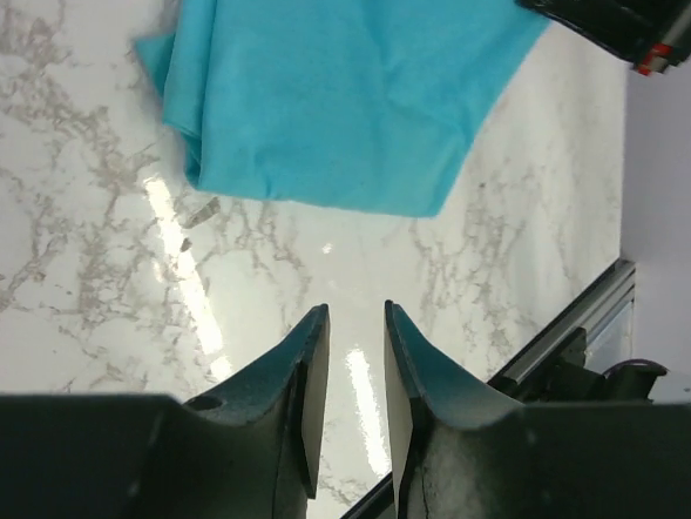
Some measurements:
How much more distant from the viewpoint is the point at x=590, y=188 than the point at x=89, y=243, in mm?
=> Around 369 millimeters, I think.
From where this photo was taken, how far away is the point at x=424, y=389, in mm?
=> Somewhere near 81 millimeters.
is the point at x=69, y=91 closer than 100 millimeters to the camera
(Y/N)
=> N.
Tell me how far into the scene the point at x=83, y=28 sits, measured from the camera. Report lengths in mm.
=> Around 222 millimeters.
Q: distance between the point at x=69, y=91 and the point at x=424, y=389, in mm?
=> About 230 millimeters, straight-line.
Checking: how far is the point at x=449, y=281 from my camera right now, in mm?
=> It's about 446 millimeters away.
